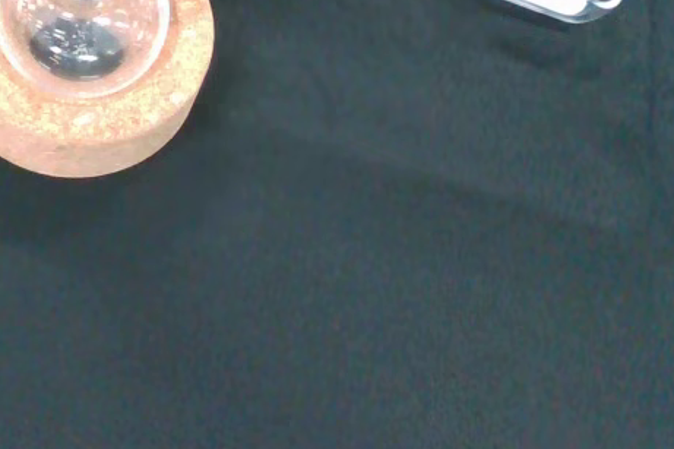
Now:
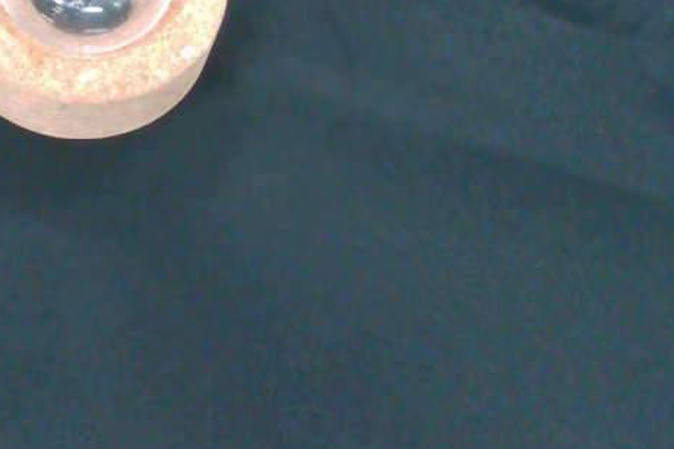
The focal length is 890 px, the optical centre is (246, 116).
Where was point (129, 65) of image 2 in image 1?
[121, 109]
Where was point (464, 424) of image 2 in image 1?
[434, 448]
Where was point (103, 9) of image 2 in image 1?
[97, 57]
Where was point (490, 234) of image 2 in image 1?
[459, 267]
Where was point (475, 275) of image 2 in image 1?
[445, 306]
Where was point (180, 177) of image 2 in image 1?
[168, 214]
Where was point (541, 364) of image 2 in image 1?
[507, 391]
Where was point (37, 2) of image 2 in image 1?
[35, 51]
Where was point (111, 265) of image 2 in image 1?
[103, 297]
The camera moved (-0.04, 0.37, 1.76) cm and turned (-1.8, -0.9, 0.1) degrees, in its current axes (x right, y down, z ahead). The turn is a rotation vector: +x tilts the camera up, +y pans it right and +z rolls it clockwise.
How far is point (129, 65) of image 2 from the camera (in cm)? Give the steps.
In image 1: (121, 109)
Lens distortion: small
Corrected for the turn = (121, 109) rotated by (1.8, 0.9, -0.1) degrees = (135, 81)
Disparity in y = 81 - 65 = 16 px
Pixels from centre = 81 - 116 = -35 px
Depth = (focal length * move down - pixels from centre * move ahead) / disparity = (890 * 0.37 - (-35) * 1.76) / 16 = (329.3 - (-61.6)) / 16 = 390.9 / 16 = 24.4 cm
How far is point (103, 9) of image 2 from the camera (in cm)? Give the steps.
In image 1: (97, 57)
Lens distortion: small
Corrected for the turn = (97, 57) rotated by (1.8, 0.9, -0.1) degrees = (111, 29)
Disparity in y = 29 - 9 = 20 px
Pixels from centre = 29 - 116 = -87 px
Depth = (focal length * move down - pixels from centre * move ahead) / disparity = (890 * 0.37 - (-87) * 1.76) / 20 = (329.3 - (-153.12)) / 20 = 482.42 / 20 = 24.1 cm
